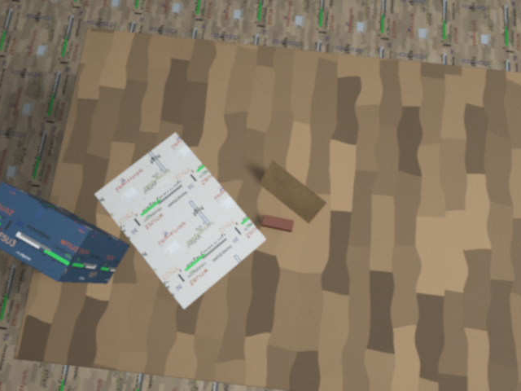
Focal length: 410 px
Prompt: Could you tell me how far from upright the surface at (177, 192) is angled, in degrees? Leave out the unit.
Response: 90

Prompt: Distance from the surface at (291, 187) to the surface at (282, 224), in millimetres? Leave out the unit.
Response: 75

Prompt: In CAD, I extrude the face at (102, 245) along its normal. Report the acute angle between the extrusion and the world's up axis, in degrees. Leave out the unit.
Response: 90

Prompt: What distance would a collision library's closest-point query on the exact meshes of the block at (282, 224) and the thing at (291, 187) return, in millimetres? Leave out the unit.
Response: 18

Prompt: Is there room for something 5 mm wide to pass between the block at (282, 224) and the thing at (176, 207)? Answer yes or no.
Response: yes

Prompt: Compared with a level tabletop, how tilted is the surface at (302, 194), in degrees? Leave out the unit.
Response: 66

